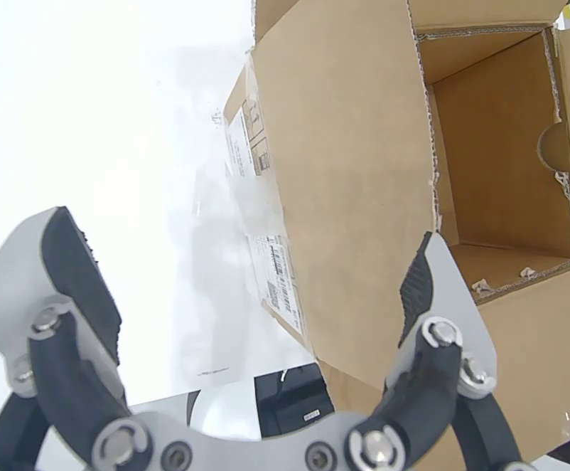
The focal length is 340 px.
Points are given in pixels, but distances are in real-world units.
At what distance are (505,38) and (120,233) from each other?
44.1 cm

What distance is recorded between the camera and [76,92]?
0.336 meters

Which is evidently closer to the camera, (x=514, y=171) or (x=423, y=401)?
(x=423, y=401)

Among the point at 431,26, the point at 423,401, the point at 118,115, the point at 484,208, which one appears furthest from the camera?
the point at 484,208

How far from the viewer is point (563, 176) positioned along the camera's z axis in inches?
13.71

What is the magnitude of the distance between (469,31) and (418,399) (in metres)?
0.339

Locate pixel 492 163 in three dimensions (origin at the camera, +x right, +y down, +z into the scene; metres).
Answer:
(0.248, -0.087, 0.420)

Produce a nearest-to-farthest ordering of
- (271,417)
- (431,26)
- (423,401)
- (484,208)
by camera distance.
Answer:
(423,401) < (431,26) < (484,208) < (271,417)

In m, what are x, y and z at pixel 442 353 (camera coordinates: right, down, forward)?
(0.038, 0.028, 0.085)

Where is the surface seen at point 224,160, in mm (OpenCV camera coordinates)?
(-71, -88, 393)

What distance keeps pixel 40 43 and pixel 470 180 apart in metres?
0.537

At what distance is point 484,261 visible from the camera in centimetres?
41.1

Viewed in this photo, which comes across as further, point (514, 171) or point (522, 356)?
point (514, 171)

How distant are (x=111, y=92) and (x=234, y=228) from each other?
0.206 meters

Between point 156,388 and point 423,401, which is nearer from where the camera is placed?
point 423,401

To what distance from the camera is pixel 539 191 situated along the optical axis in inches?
14.81

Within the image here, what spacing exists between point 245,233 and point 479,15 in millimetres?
307

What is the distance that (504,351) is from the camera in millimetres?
293

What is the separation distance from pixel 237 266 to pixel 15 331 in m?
0.328

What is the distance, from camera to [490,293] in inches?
12.49

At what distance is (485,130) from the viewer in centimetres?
41.6

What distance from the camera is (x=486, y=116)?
41.0 cm

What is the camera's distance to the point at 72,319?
0.079 m
